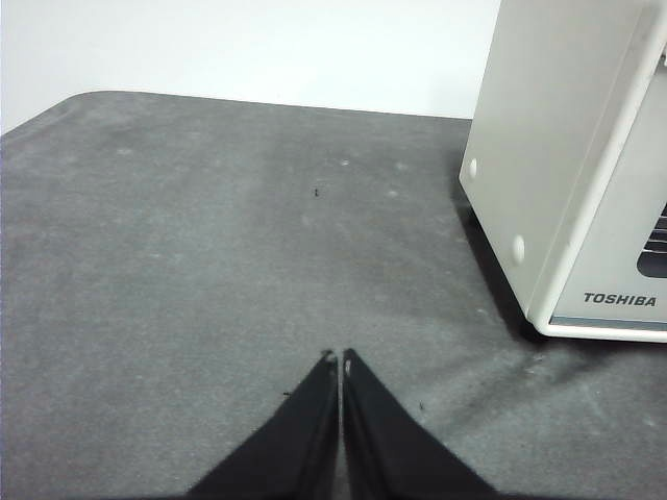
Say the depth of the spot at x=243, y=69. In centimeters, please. Approximately 63.7 centimeters.
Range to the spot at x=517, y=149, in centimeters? I'd say 30.3 centimeters.
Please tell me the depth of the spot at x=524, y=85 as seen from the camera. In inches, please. Around 11.7 inches.
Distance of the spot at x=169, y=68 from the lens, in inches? Roughly 25.1 inches.
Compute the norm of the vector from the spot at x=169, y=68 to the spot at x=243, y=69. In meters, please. About 0.099 meters, straight-line.
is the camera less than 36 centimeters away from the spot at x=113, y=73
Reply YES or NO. NO
